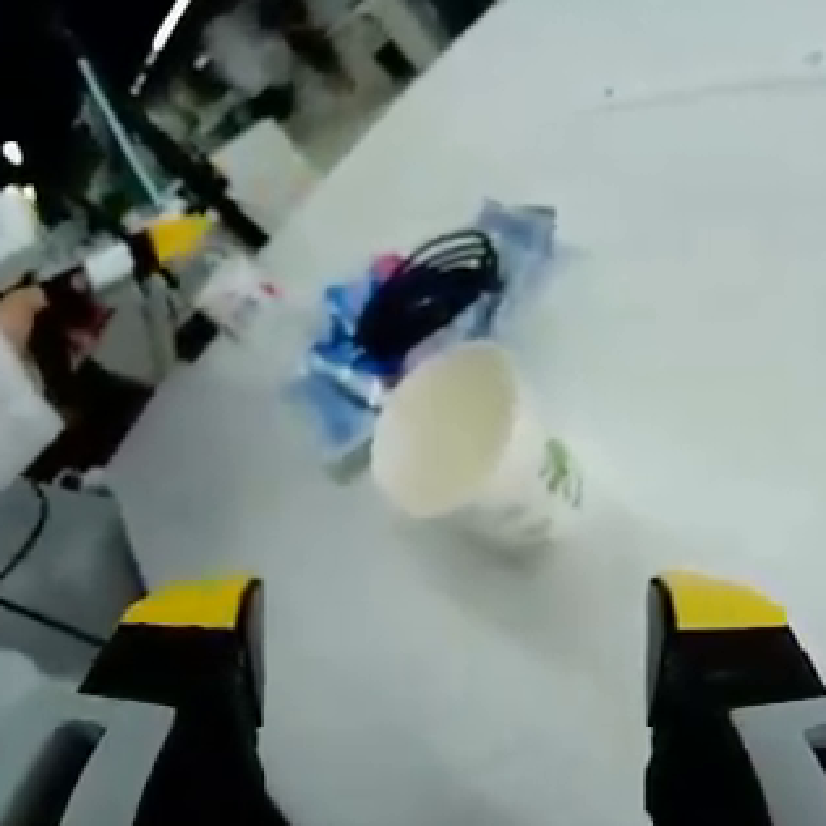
The distance between the lens and the white paper cup seen at [466, 456] is 21 cm.
The white paper cup seen at [466, 456] measures 6 cm across.
The longest measurement of the white paper cup seen at [466, 456] is around 9 cm.
